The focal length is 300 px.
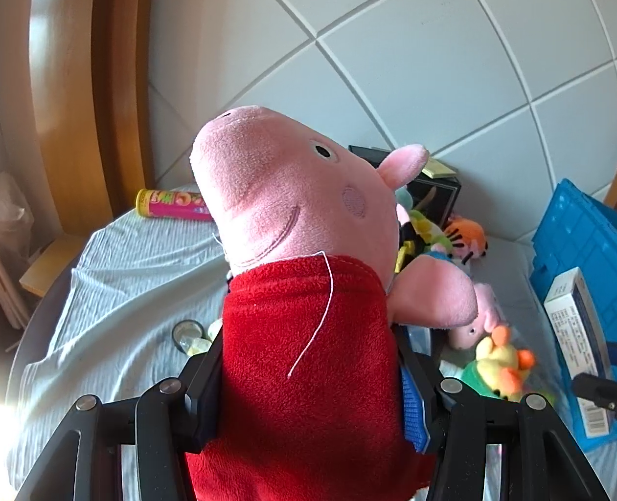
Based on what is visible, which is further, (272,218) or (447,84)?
(447,84)

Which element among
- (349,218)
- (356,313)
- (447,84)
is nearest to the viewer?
(356,313)

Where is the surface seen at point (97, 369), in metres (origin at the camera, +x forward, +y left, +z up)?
(0.372, 0.342, -0.193)

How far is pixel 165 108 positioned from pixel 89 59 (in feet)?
0.942

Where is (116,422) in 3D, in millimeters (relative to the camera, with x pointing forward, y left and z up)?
(63, 55, -50)

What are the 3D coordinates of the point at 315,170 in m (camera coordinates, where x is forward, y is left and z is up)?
(0.115, -0.003, 0.031)

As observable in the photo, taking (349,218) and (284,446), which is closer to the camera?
(284,446)

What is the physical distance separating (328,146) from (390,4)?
68.3cm

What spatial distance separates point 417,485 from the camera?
0.079 m

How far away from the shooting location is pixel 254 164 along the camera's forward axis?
10.7cm

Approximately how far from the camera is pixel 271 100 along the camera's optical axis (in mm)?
707

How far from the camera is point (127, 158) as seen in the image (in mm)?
718

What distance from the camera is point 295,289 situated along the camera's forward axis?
96 mm

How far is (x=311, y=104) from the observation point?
705mm

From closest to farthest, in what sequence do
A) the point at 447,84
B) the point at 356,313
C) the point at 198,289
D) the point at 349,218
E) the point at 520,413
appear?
1. the point at 520,413
2. the point at 356,313
3. the point at 349,218
4. the point at 198,289
5. the point at 447,84

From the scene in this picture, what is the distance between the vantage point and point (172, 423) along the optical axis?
0.212 feet

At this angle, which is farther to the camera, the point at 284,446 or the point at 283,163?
the point at 283,163

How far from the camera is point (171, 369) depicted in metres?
0.409

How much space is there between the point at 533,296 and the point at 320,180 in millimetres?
801

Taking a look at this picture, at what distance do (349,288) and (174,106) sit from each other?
853mm

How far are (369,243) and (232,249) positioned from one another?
0.054 metres

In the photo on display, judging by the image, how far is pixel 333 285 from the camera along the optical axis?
0.320 feet

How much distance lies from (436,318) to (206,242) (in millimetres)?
606
